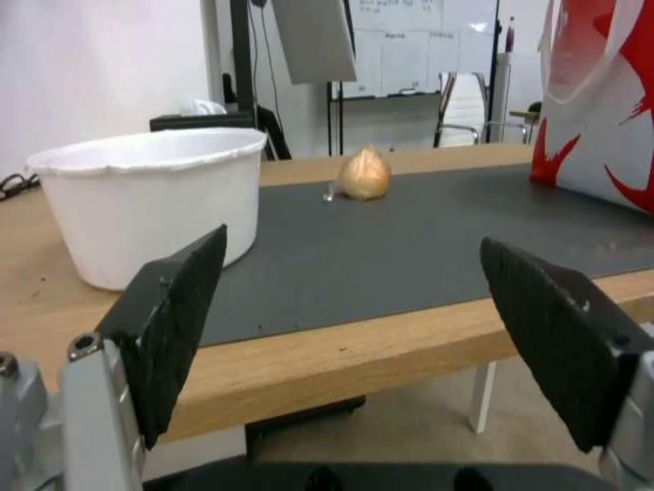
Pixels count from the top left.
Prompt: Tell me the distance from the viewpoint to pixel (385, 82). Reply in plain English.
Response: From the lens, pixel (385, 82) is about 287.3 centimetres away.

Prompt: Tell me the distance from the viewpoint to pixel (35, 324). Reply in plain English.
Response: From the lens, pixel (35, 324) is about 27.7 centimetres away.

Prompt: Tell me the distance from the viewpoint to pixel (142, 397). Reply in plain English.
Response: From the lens, pixel (142, 397) is about 7.9 centimetres away.

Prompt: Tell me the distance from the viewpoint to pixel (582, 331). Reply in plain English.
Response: From the lens, pixel (582, 331) is about 7.8 centimetres away.

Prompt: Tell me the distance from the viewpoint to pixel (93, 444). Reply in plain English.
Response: From the lens, pixel (93, 444) is about 5.7 centimetres away.

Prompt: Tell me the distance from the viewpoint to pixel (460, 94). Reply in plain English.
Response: From the lens, pixel (460, 94) is about 259.1 centimetres away.

